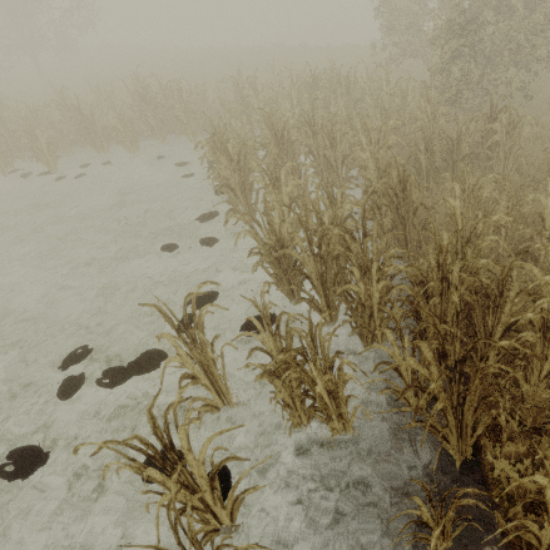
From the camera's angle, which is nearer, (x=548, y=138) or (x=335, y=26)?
(x=548, y=138)

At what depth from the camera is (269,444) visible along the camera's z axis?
4620 mm

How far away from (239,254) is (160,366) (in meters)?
2.74

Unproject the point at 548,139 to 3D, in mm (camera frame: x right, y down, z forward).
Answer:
(6204, -3077, 8279)

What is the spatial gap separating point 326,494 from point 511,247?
4.38 metres

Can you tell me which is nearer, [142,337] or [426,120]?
[142,337]

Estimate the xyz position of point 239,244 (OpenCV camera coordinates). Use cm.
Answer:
(-65, -63, 829)

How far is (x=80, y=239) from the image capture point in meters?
9.78

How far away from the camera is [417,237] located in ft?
20.2

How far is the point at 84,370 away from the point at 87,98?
18.9 metres

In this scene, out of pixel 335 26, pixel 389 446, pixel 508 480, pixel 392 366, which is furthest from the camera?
pixel 335 26

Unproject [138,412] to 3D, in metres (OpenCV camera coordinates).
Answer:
(-1.72, 1.77, 5.52)

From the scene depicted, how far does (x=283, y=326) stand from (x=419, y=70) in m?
13.5

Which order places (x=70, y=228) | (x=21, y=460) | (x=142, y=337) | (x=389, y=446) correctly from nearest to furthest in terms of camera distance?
(x=389, y=446) → (x=21, y=460) → (x=142, y=337) → (x=70, y=228)

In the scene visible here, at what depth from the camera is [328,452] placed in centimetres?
429

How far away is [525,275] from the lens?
535 centimetres

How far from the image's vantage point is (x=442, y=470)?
3760mm

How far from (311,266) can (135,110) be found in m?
12.2

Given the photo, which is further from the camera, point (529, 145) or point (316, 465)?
point (529, 145)

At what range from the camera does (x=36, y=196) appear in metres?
12.4

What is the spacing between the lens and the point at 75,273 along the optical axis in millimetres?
8642

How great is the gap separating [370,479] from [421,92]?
8836 mm
